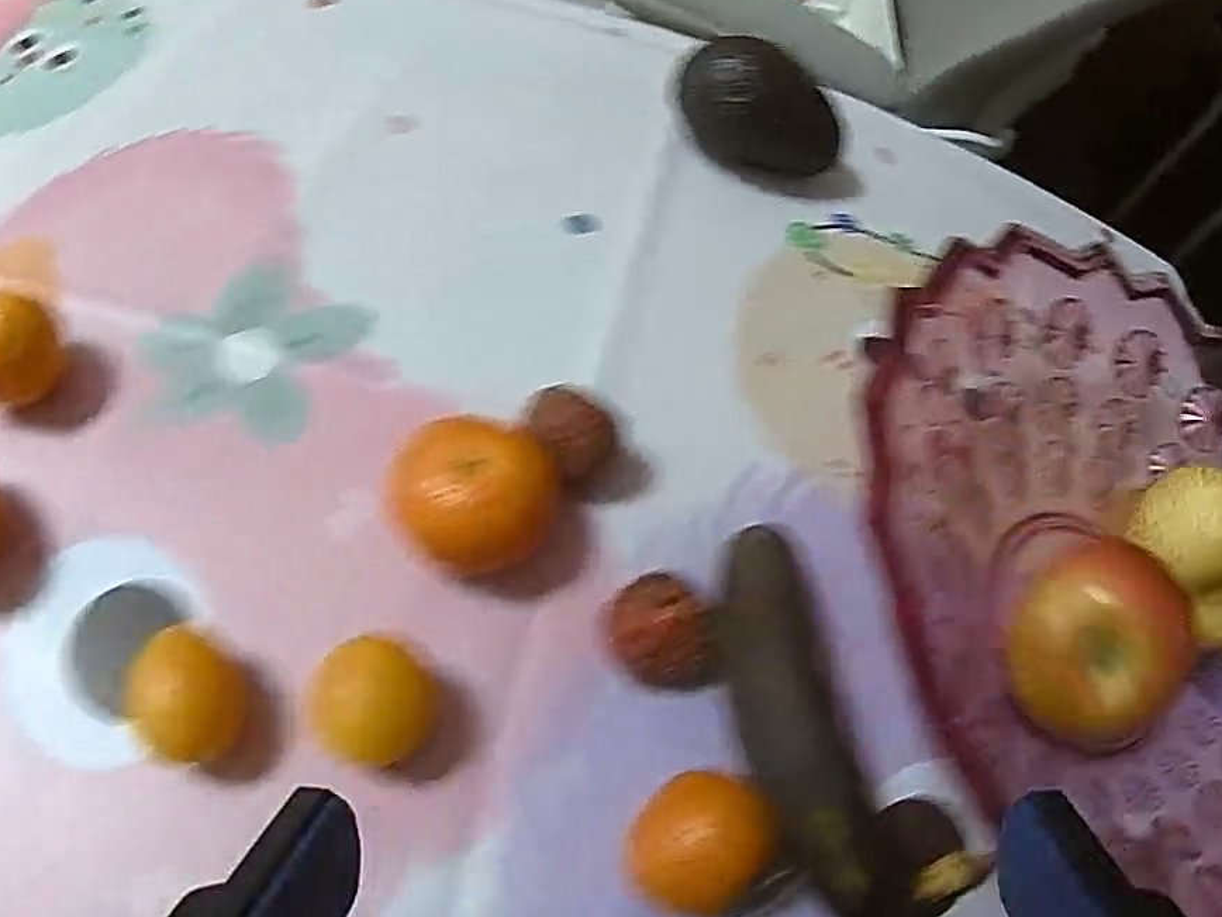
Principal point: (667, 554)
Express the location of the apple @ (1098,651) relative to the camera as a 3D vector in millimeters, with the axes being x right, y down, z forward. (133, 26, 245)
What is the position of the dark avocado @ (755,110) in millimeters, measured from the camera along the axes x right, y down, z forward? (36, -189, 323)
